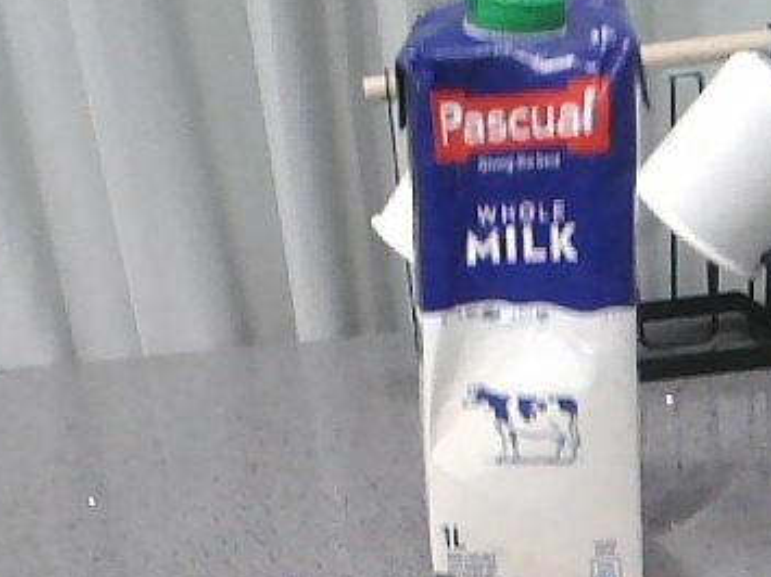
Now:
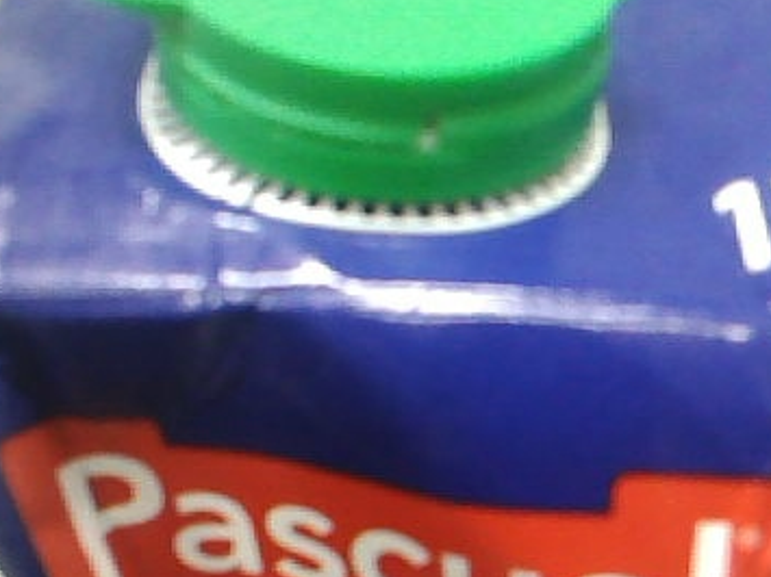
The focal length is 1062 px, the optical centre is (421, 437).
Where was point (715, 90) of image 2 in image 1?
out of view
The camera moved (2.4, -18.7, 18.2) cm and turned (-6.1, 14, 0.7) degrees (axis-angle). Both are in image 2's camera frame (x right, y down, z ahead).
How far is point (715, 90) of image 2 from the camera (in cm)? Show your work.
Same point in image 1: out of view, so can't triangulate
Depth: about 6.8 cm
